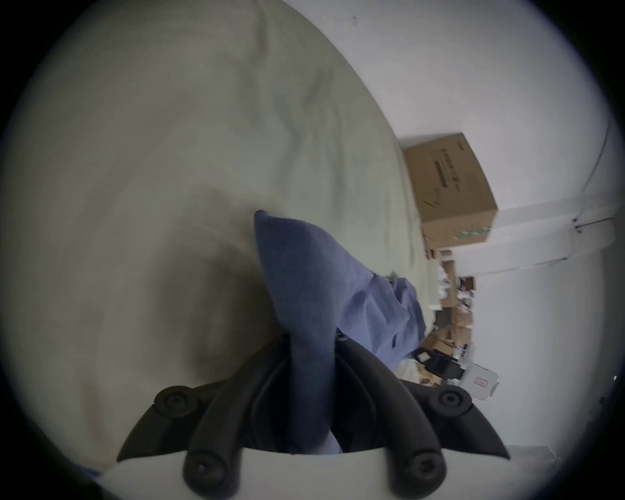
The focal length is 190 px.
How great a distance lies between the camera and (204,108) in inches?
3.50

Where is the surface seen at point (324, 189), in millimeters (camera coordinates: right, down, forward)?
(12, -65, 190)

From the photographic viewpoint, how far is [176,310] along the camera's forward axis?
73mm

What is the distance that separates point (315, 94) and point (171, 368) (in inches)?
13.40

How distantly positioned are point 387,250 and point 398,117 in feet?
3.413

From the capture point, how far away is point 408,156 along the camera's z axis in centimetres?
108.3

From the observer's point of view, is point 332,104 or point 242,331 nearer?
point 242,331

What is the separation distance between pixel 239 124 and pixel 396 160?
29.31 inches

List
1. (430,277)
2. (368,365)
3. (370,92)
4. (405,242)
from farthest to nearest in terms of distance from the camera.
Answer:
(430,277) > (370,92) > (405,242) > (368,365)

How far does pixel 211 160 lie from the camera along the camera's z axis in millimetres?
95

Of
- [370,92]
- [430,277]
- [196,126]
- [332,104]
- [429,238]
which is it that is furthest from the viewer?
[429,238]

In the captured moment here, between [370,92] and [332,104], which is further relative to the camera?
[370,92]

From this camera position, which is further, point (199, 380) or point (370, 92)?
point (370, 92)

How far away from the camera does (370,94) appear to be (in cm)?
70.3

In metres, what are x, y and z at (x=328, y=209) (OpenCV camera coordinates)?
(0.016, -0.044, 0.190)

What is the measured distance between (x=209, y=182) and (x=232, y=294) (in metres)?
0.068

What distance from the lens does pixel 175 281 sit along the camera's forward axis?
0.075 meters

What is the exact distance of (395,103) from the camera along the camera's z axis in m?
0.768

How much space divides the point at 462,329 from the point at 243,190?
2899 mm

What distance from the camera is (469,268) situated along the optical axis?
228.8 cm

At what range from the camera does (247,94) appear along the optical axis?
0.387 feet

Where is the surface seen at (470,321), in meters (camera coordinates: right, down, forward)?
(2.137, 0.963, 1.794)

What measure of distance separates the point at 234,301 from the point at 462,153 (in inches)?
55.24
